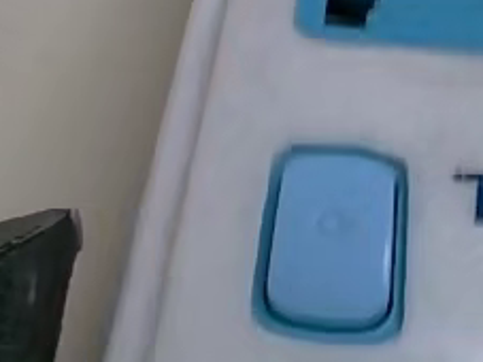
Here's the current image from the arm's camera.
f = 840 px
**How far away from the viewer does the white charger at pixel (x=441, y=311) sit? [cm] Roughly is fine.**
~7 cm

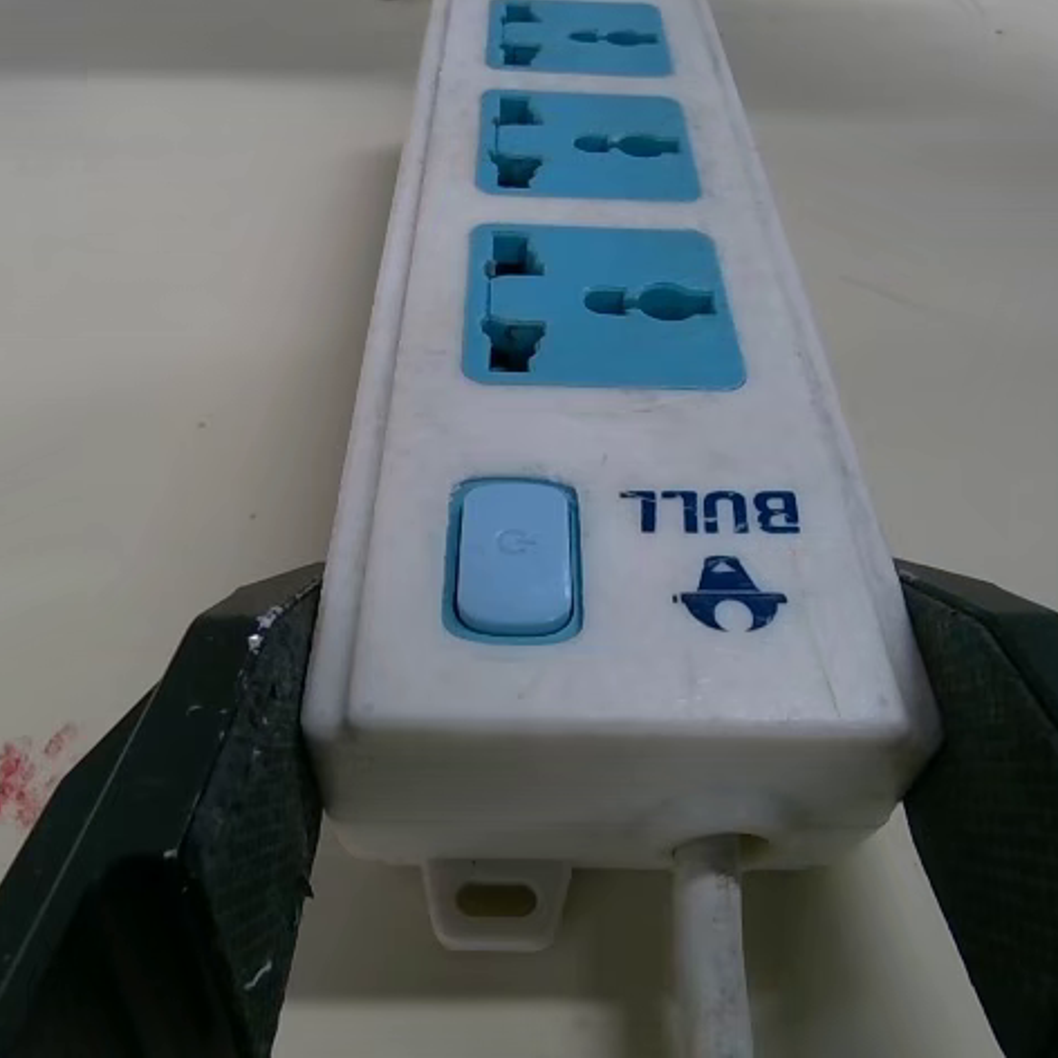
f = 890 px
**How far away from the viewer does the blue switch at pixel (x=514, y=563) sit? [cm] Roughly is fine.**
~8 cm

